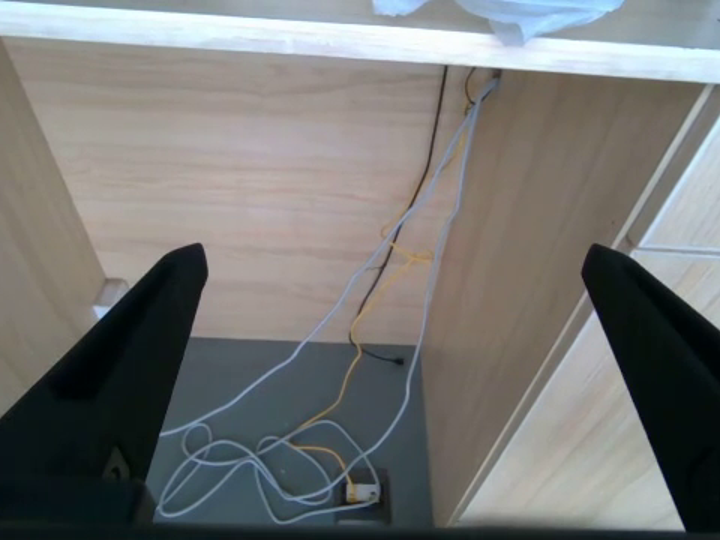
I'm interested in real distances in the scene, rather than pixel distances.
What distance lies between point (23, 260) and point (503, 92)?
78.8 cm

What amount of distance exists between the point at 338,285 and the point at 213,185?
0.338 metres

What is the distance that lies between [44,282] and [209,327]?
40.6 cm

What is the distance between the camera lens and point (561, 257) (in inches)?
19.49

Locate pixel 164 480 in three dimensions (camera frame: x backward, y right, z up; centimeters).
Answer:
(-102.8, -39.8, -43.1)

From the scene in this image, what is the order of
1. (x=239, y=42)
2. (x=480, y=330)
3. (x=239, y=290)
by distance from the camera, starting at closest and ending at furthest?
1. (x=239, y=42)
2. (x=480, y=330)
3. (x=239, y=290)

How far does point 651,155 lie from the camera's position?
35.8 cm

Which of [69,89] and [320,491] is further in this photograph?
[320,491]

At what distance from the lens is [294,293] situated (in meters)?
1.128

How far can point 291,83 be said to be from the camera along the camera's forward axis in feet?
2.605

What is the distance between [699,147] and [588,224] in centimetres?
14.1

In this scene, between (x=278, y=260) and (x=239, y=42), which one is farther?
(x=278, y=260)

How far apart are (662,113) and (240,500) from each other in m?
0.978

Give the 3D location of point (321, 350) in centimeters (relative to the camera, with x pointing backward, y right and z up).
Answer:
(-122.8, -9.1, -19.9)

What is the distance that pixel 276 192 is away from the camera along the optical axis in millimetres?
938

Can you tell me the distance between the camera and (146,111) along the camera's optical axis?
83.5cm

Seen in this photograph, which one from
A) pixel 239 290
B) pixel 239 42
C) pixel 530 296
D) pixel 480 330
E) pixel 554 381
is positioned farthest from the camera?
pixel 239 290

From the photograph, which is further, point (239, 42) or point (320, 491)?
point (320, 491)

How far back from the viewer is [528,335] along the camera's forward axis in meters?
0.567

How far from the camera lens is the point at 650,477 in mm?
657

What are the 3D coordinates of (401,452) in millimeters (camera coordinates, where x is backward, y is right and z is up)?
(-1076, 89, -392)

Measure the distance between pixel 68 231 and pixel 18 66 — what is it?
0.952 ft

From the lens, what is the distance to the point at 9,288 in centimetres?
80.5
